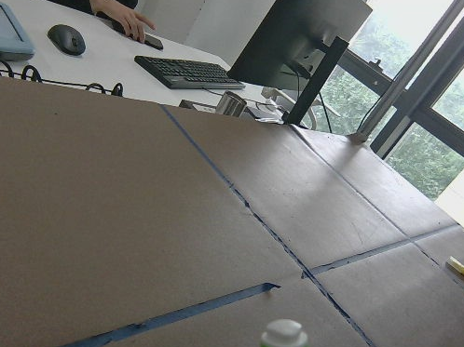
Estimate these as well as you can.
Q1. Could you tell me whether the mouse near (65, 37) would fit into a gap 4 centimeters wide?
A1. no

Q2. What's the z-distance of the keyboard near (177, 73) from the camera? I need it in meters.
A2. 1.224 meters

